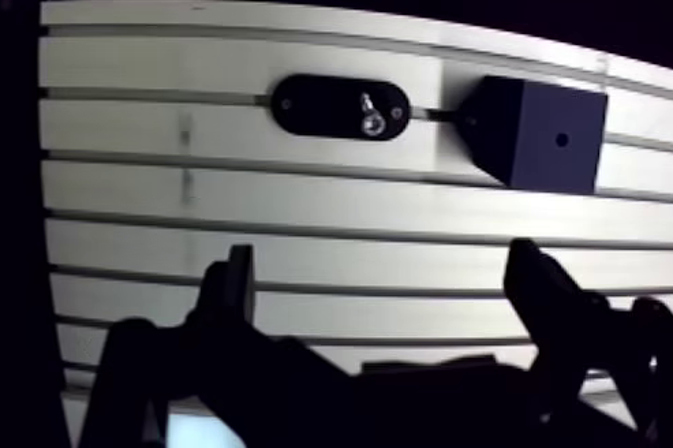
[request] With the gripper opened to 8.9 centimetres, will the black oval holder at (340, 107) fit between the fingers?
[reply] yes
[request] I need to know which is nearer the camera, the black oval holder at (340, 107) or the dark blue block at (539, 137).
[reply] the dark blue block
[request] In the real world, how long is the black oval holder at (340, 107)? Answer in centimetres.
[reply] 10.6 centimetres
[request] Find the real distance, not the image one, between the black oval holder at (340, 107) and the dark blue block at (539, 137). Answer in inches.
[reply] 5.7 inches
